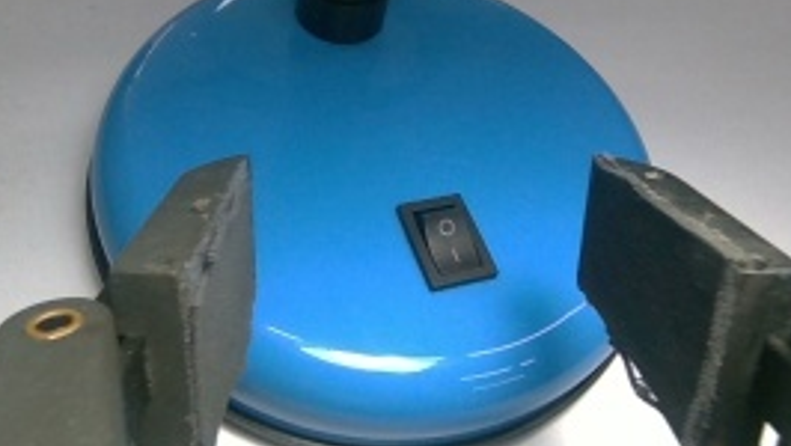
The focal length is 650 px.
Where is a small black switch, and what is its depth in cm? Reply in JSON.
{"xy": [438, 224], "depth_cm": 13.7}
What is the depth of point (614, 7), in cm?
23.7
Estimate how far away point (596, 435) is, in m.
0.140
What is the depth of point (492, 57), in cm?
17.3
